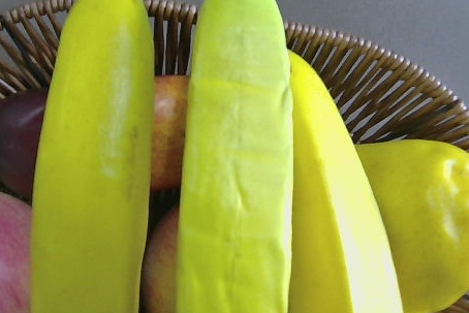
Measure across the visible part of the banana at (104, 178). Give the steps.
Real span: about 3.8 cm
Edge pixels: (36, 174), (149, 181)
Apparent span = sqrt((149 - 36)^2 + (181 - 174)^2) = 113 px
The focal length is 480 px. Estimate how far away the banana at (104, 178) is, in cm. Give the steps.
Depth = focal length * real span / apparent span = 480 * 3.8 / 113 = 16.1 cm
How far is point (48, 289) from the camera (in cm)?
15.9
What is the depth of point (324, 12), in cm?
26.2
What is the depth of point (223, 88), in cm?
13.0
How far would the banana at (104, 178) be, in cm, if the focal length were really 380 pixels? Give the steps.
Depth = focal length * real span / apparent span = 380 * 3.8 / 113 = 12.8 cm
